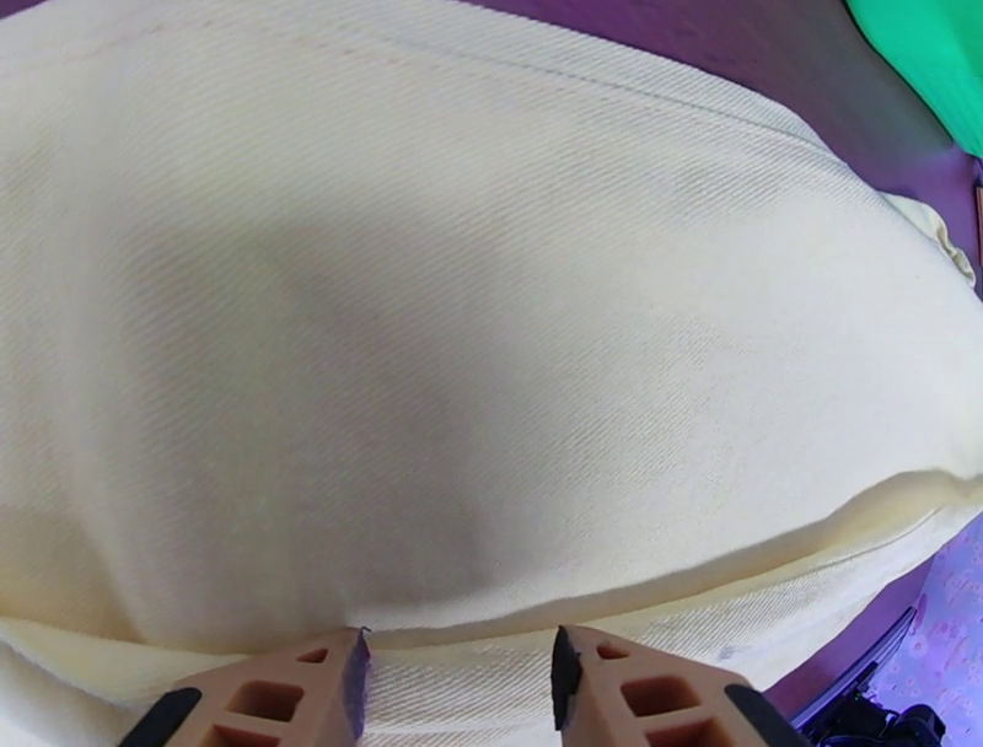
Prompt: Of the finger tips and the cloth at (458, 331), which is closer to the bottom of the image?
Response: the finger tips

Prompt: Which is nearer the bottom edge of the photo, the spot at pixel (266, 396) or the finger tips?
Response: the finger tips

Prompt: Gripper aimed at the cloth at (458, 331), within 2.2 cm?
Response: no

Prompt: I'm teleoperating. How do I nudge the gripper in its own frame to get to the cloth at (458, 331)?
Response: left 0.4 cm, up 5.2 cm, forward 2.7 cm

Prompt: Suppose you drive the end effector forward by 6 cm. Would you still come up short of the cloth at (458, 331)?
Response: no

